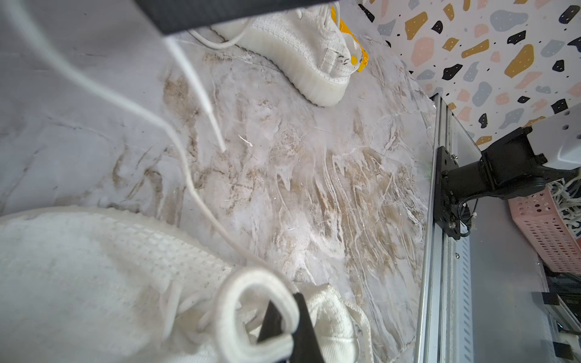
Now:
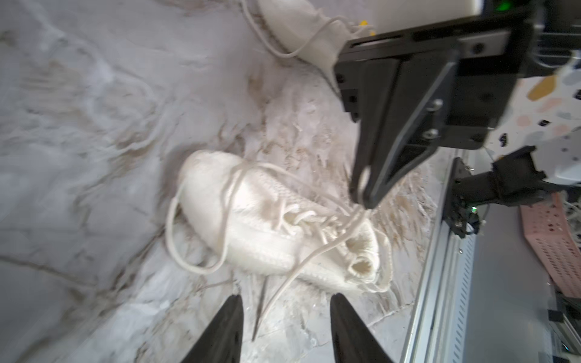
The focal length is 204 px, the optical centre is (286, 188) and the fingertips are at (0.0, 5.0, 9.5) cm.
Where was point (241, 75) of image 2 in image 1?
[154, 78]
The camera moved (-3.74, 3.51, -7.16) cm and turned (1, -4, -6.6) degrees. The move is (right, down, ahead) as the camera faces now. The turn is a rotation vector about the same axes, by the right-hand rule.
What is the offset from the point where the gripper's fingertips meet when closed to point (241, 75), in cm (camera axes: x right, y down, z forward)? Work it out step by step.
In image 1: (154, 78)
Lens distortion: small
Without the rotation = (154, 78) rotated by (-1, 4, 6.6) degrees = (187, 74)
Parallax in x = 187 - 241 = -54 px
Pixels from centre = 187 - 286 = -99 px
Depth = (focal length * move right - pixels from centre * move ahead) / parallax = (204 * (-3.74) - (-99) * (-7.16)) / (-54) = (-762.96 - 708.84) / (-54) = -1471.8 / (-54) = 27.3 cm
Right of the camera: about -6.0 cm
Down from the camera: about -14.3 cm
Offset = (right, down, depth) - fingertips = (-6.0, -14.3, 27.3) - (0.0, 5.0, 9.5) = (-6.0, -19.3, 17.8) cm
Between the fingers? no
